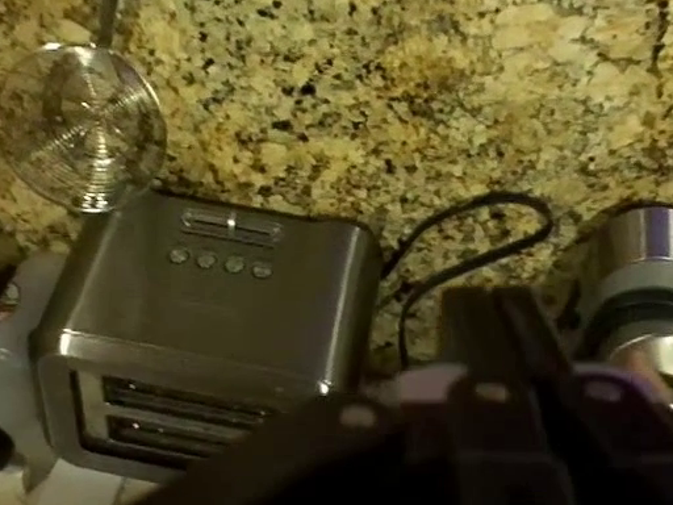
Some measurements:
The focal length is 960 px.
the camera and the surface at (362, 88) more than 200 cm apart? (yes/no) no
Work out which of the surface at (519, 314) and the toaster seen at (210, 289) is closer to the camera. the surface at (519, 314)
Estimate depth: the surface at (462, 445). approximately 11.3 cm
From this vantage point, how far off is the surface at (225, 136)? approximately 82.3 cm
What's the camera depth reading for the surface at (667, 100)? approximately 73.7 cm
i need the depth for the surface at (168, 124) approximately 82.2 cm
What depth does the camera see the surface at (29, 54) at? approximately 79.4 cm
